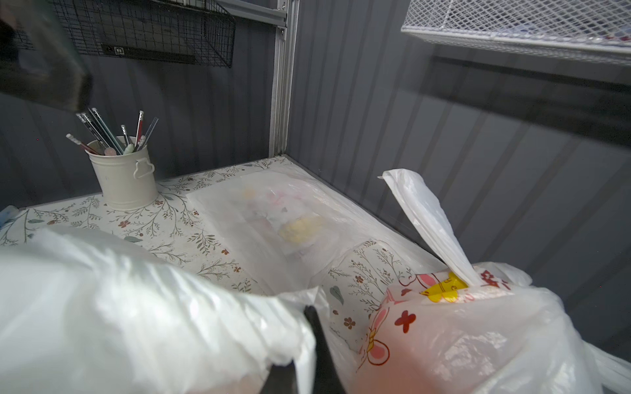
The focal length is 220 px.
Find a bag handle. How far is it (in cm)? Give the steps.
Pixel: (417, 200)
Edge pixels: (421, 236), (447, 219)
Size in pixels = √((447 − 421)² + (236 − 219)²) = 31 px
Physical size ≈ 3.3 cm
Distance = focal length × physical size ÷ size in pixels = 220 × 3.3 ÷ 31 = 23.4 cm
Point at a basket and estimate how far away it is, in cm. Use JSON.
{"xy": [564, 29], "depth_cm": 22.1}
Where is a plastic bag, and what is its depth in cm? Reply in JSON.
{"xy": [470, 331], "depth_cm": 19.1}
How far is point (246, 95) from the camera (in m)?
0.675
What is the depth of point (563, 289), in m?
0.343
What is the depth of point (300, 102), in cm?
71.5
